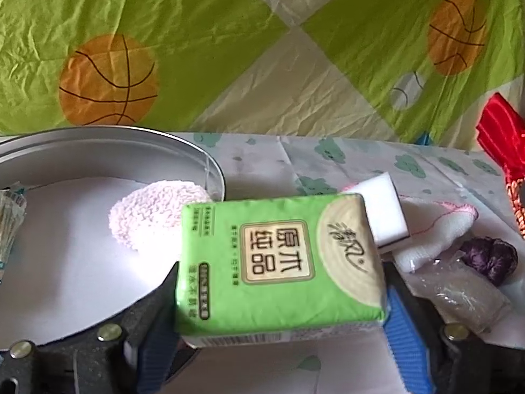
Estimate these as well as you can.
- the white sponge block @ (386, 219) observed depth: 24 cm
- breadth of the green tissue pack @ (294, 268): 6 cm
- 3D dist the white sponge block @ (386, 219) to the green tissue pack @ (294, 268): 16 cm
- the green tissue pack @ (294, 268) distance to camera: 10 cm
